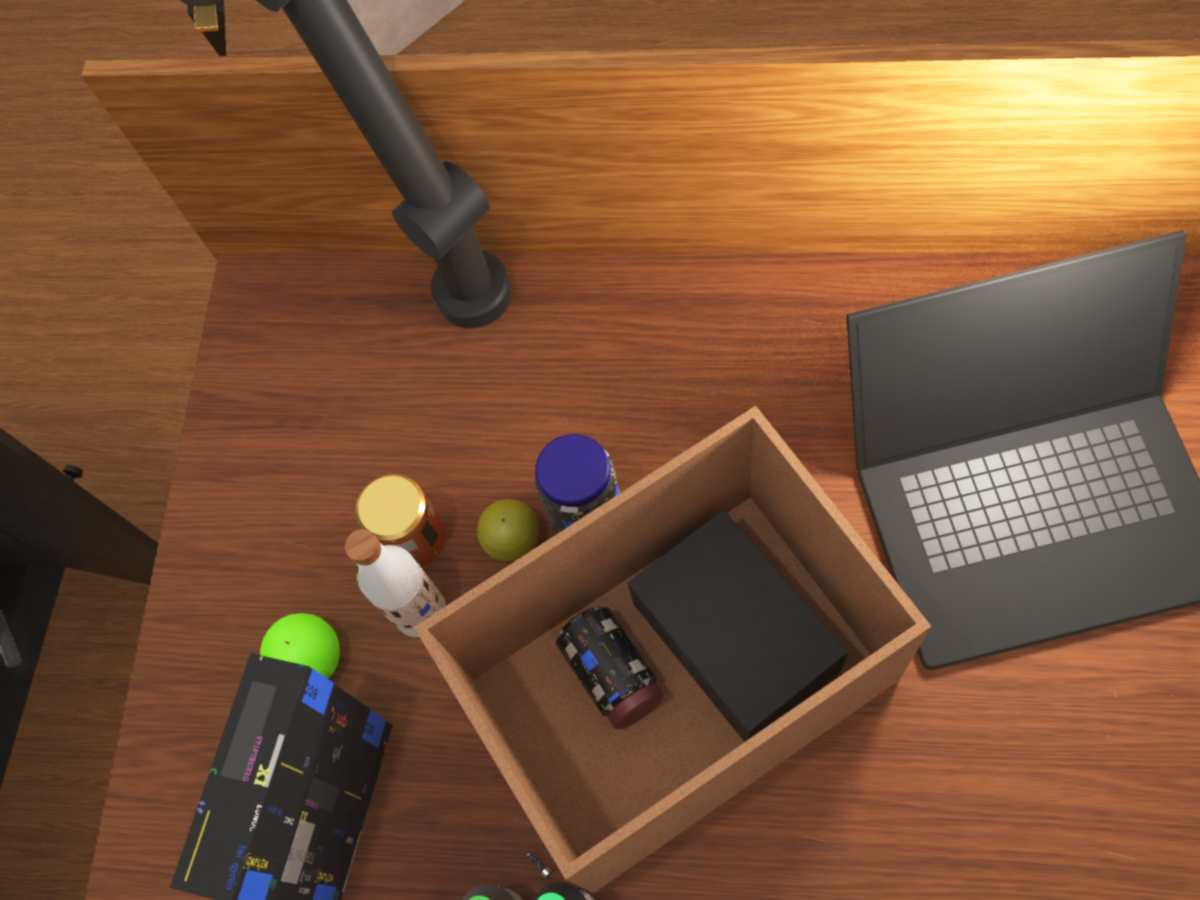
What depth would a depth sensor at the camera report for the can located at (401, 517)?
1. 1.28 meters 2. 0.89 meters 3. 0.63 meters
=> 1.
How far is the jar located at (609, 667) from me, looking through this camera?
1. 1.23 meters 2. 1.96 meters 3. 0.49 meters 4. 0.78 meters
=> 1.
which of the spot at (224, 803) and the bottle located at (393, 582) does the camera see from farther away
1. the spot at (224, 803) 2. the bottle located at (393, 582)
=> 2.
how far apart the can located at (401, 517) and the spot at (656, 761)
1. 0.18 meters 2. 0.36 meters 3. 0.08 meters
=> 2.
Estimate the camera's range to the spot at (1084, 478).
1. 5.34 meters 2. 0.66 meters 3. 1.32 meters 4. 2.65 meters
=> 3.
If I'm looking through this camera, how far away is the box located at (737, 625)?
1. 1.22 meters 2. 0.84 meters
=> 1.
